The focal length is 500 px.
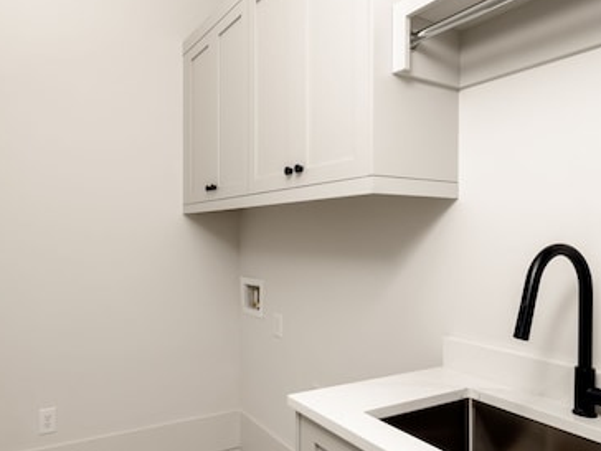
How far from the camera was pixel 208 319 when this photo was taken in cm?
277

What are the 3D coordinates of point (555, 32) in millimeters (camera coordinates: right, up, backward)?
(641, 487, -1332)

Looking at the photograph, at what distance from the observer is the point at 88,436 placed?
2402 millimetres

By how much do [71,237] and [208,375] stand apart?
106 cm

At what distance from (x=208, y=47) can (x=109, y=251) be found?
1122 mm

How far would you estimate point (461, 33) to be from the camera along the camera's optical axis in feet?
5.18

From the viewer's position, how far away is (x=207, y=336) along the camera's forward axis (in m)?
2.76

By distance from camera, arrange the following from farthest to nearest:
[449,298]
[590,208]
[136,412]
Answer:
[136,412], [449,298], [590,208]

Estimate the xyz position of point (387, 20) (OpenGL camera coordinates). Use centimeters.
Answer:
(24, 57, -144)

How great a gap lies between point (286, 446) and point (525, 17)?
2.02 m

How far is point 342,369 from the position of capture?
207 cm

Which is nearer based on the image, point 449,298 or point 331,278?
point 449,298

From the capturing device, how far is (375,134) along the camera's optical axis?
141cm

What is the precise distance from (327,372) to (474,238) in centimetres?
94

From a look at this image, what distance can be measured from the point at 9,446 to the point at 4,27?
194cm

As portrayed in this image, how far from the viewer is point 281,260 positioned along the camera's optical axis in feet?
8.14

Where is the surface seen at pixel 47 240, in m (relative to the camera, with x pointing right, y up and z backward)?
(-1.22, -0.07, -2.32)

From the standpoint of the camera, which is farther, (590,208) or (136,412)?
(136,412)

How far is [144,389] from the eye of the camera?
8.42ft

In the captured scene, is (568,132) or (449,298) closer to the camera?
(568,132)

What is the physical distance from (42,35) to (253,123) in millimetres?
1191

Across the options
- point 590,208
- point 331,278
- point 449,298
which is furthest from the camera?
point 331,278

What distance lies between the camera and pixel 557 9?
4.35 feet
